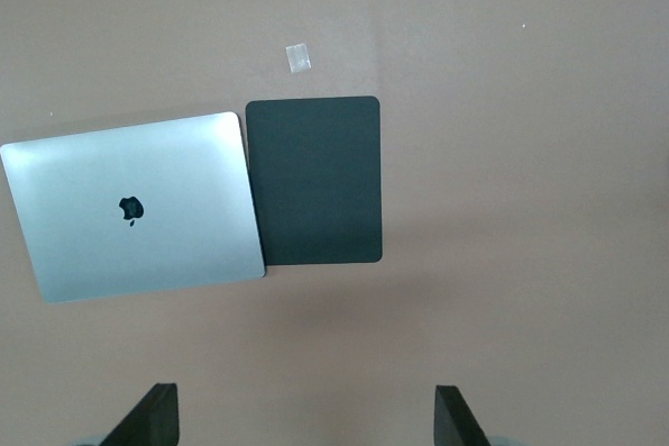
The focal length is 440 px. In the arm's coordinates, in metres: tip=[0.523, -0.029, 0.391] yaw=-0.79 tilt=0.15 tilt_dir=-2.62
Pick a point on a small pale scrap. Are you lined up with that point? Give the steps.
Small pale scrap: at (298, 52)
Going straight down, the gripper lands at: (338, 206)
Error right in the picture ≈ -0.045 m
Error up in the picture ≈ 0.184 m
Picture right, in the arm's axes = (cos(yaw), sin(yaw)) = (cos(-0.79), sin(-0.79)) = (0.704, -0.710)
Picture up, in the arm's axes = (-sin(yaw), cos(yaw)) = (0.710, 0.704)
Move = error right · picture right + error up · picture up = -0.045 · (0.704, -0.710) + 0.184 · (0.710, 0.704) = (0.099, 0.161) m
Target = tip + move = (0.523, -0.029) + (0.099, 0.161) = (0.622, 0.132) m
Length of the move = √(0.099² + 0.161²) = 0.189 m
Lined up (within 0.02 m)? 0.189 ≥ 0.02, so no
